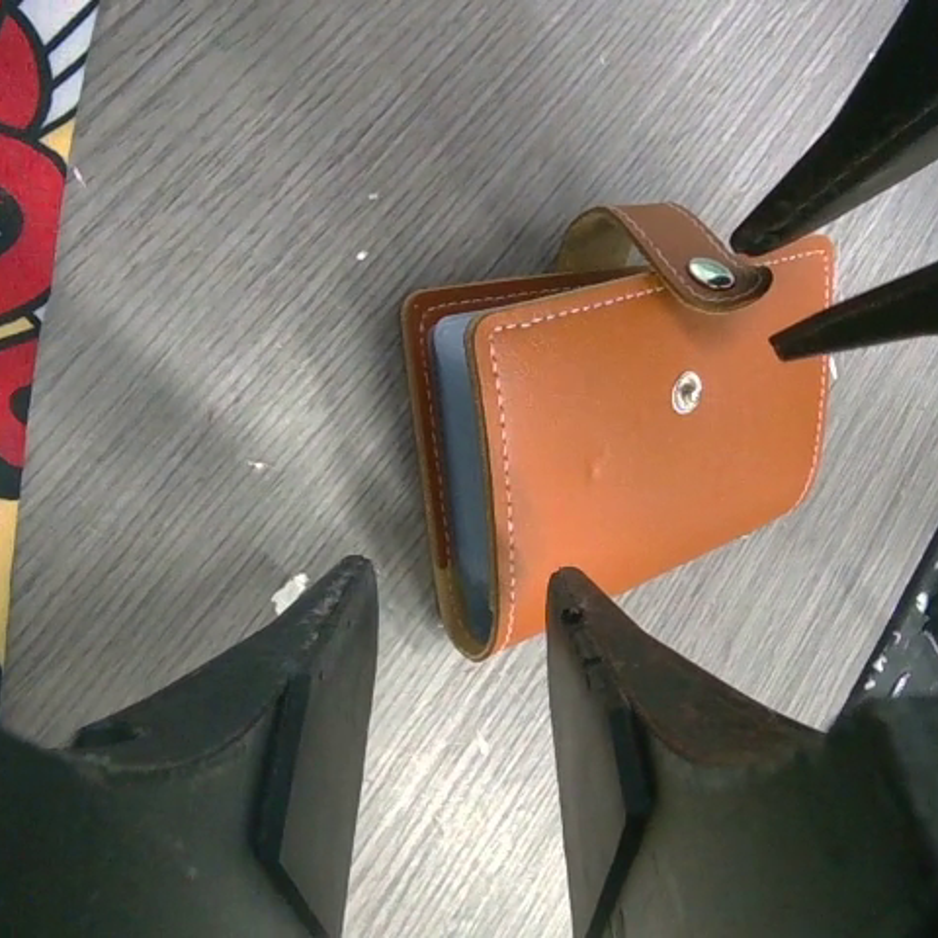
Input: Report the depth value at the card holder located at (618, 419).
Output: About 16.5 centimeters from the camera.
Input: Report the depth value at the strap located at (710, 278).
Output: About 16.4 centimeters from the camera.
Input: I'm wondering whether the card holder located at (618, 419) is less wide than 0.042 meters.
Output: No.
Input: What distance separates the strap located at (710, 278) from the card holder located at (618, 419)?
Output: That's roughly 3.3 centimeters.
